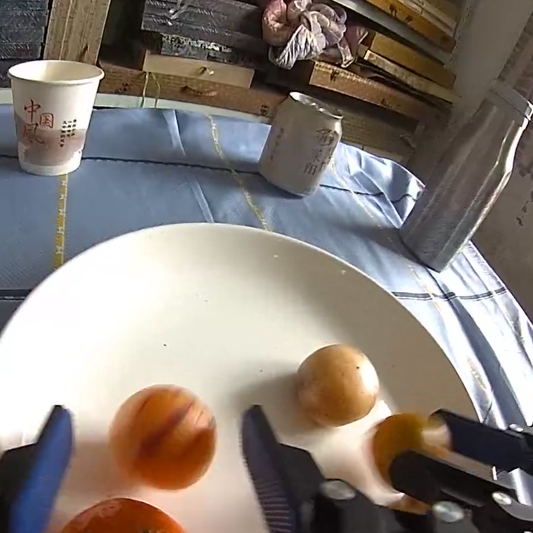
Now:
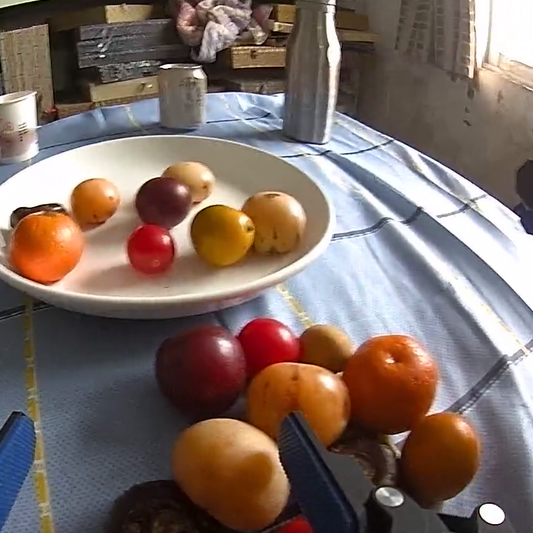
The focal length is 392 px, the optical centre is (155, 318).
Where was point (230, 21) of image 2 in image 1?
[321, 33]
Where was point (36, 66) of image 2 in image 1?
[91, 13]
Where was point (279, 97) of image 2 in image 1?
[385, 165]
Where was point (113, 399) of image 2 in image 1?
out of view
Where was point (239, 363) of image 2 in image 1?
out of view
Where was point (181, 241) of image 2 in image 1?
hidden
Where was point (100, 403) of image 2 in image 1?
out of view
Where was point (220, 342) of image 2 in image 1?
out of view
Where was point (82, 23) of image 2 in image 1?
out of view
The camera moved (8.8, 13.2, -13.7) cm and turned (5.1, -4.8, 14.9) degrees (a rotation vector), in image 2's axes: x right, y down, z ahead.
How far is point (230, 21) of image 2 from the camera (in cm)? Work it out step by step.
Same point in image 1: (321, 33)
Lens distortion: too large to triangulate
Depth by eye ≈ 105.9 cm
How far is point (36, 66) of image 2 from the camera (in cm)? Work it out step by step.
Same point in image 1: (91, 13)
Lens distortion: too large to triangulate
Depth by eye ≈ 107.8 cm
